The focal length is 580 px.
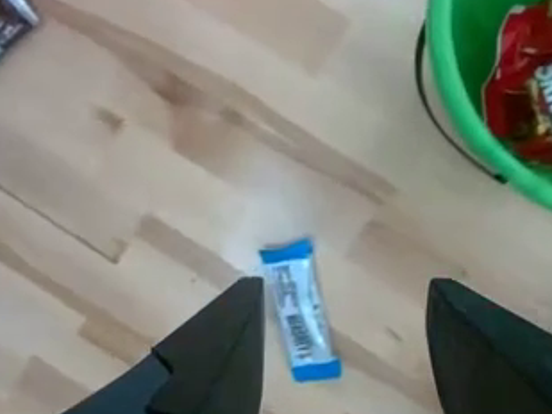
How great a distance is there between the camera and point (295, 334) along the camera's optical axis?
0.374 metres

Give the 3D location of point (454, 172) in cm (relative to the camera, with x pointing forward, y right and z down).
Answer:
(36.4, 11.3, -2.2)

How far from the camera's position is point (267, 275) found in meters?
0.384

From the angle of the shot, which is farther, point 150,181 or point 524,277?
point 150,181

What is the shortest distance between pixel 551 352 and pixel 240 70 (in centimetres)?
33.2

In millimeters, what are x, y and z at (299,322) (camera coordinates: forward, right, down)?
(371, 15, 73)

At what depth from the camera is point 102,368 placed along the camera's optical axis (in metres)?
0.408

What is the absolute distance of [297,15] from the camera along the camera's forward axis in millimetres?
374

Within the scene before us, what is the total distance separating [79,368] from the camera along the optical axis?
0.411 meters

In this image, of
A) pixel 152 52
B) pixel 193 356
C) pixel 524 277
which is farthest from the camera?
pixel 152 52

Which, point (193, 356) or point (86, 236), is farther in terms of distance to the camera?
point (86, 236)

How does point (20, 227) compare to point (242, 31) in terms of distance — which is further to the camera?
point (20, 227)

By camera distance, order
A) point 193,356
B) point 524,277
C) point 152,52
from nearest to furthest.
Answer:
point 193,356
point 524,277
point 152,52

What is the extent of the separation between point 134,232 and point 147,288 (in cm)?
3.8

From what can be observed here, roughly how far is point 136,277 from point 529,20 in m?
0.288

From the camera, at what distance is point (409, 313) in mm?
373

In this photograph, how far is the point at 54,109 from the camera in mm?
403

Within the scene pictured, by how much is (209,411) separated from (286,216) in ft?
1.040

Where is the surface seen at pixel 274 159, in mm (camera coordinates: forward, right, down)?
(381, -1, -31)

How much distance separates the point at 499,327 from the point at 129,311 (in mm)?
352

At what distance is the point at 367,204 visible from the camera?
0.374 m

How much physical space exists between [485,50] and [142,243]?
24.8cm

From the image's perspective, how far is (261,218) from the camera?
38.5 centimetres
